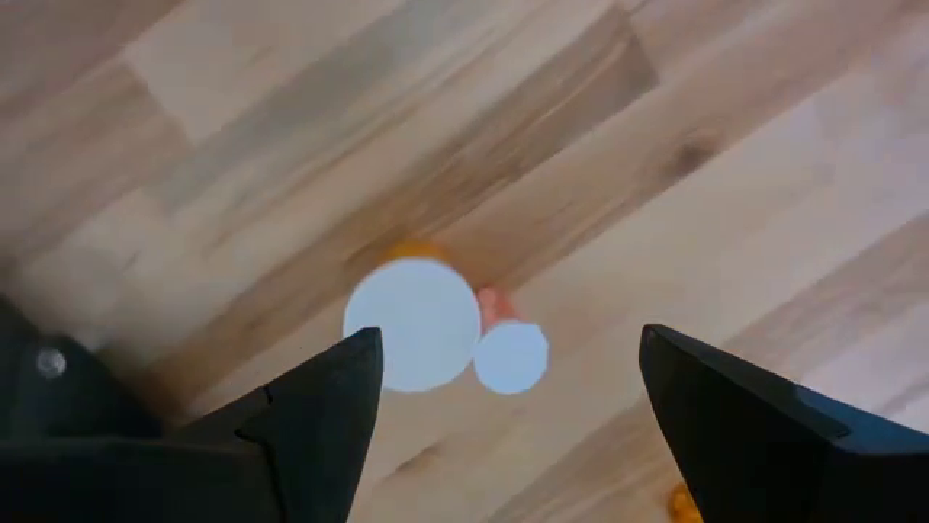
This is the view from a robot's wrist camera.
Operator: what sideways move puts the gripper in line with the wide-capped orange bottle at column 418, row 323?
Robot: left: 0.027 m
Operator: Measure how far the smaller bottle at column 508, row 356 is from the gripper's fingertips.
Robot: 0.058 m
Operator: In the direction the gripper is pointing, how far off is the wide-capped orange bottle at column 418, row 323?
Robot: 0.041 m
